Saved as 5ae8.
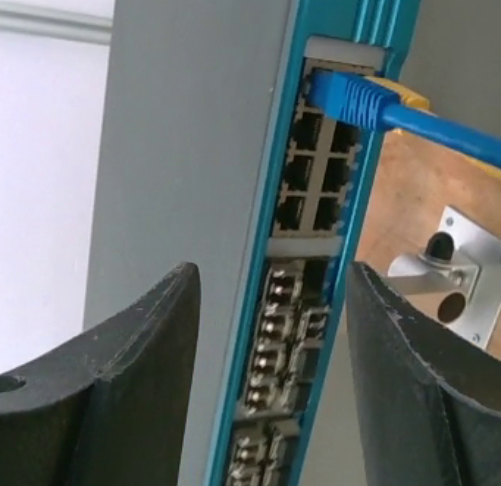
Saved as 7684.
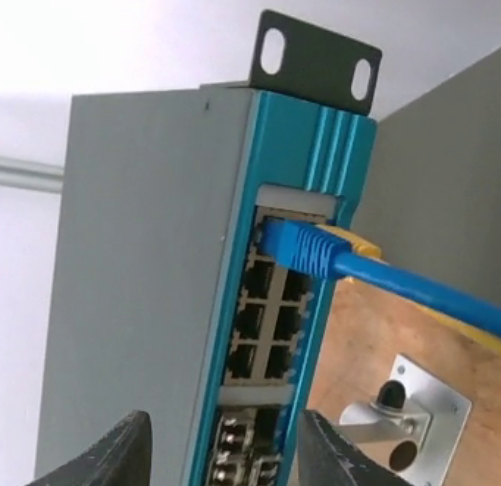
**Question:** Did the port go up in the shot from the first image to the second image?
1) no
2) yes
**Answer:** 1

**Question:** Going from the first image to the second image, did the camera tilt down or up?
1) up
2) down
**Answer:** 1

